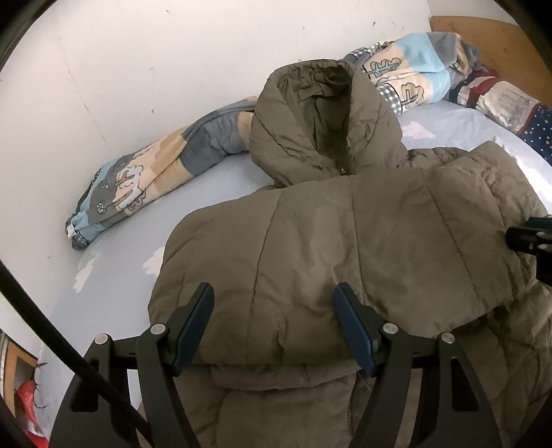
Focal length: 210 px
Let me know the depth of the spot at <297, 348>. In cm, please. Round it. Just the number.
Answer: 11
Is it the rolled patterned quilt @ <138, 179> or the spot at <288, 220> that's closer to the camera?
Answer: spot at <288, 220>
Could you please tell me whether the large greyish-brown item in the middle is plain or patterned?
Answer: Plain
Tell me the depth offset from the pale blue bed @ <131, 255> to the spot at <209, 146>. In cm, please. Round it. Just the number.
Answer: 12
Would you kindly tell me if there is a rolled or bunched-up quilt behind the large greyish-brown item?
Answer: Yes
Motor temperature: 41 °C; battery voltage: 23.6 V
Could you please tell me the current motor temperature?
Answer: The motor temperature is 41 °C.
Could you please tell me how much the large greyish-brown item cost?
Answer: I'm afraid I can't tell its price from the photo.
